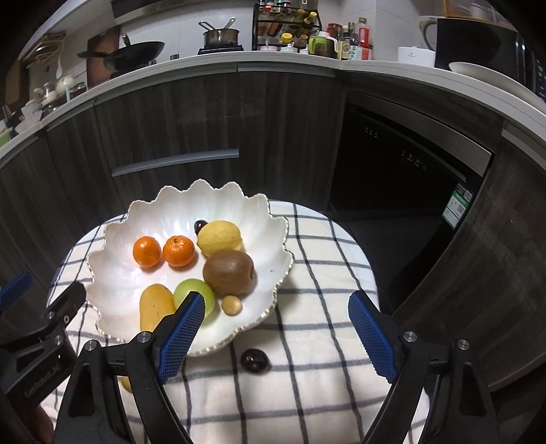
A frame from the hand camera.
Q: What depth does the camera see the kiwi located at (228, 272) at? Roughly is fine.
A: I'd estimate 23 cm.
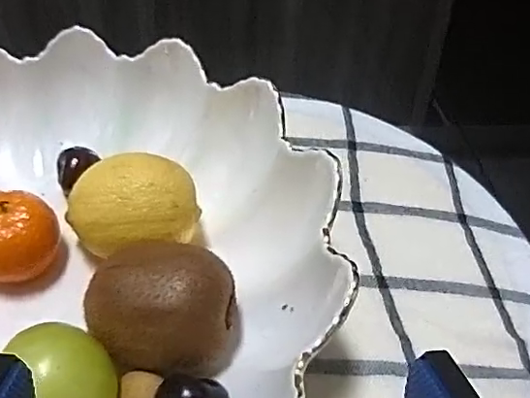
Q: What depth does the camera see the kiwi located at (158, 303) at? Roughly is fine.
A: I'd estimate 23 cm.
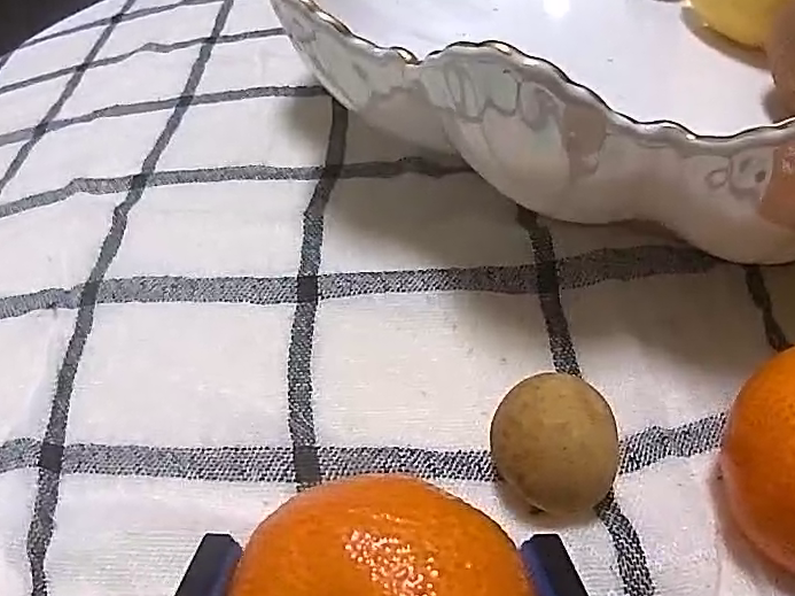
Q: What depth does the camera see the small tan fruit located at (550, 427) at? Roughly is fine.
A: I'd estimate 13 cm.
